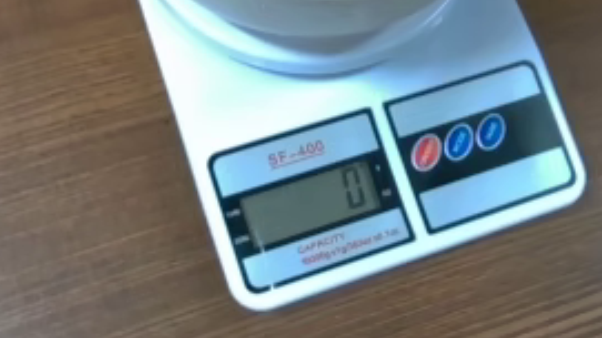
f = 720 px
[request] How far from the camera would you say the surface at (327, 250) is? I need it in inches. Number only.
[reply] 10.9
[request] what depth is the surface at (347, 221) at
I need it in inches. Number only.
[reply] 11.0
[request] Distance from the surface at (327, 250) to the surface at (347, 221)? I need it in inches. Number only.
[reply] 0.5
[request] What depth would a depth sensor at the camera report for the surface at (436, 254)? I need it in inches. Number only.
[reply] 11.6
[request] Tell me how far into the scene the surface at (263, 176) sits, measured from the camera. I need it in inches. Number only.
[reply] 11.0
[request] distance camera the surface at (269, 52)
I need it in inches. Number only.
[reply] 10.8
